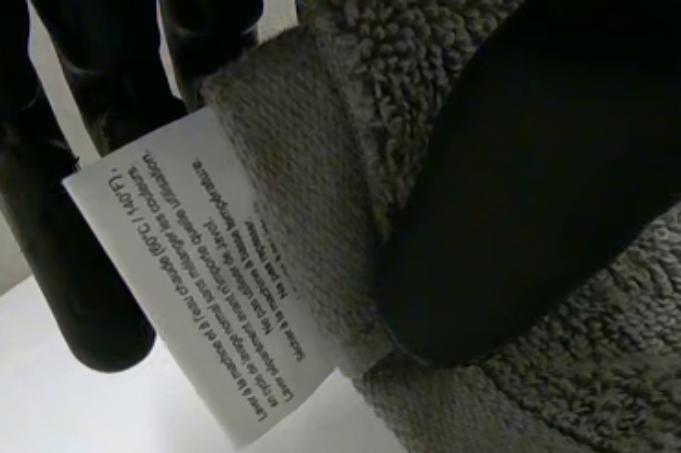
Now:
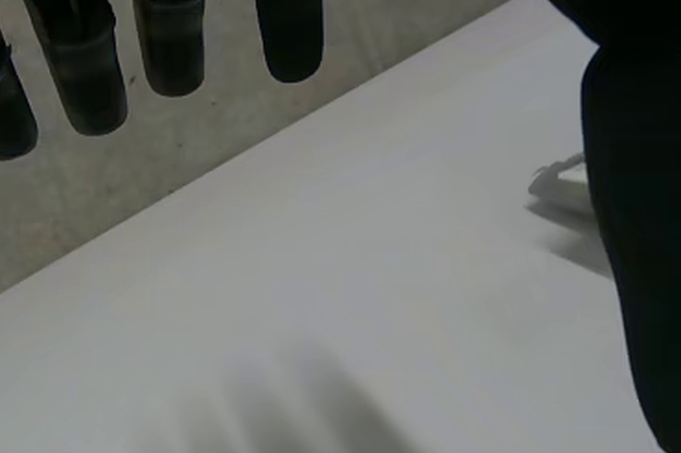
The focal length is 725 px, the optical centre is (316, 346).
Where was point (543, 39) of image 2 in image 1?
out of view
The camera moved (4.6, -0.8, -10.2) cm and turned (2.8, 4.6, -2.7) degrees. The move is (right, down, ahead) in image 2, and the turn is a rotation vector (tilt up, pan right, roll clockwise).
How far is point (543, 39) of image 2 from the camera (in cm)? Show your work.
Match in image 1: out of view, so can't triangulate
Estimated depth ≈ 54.2 cm
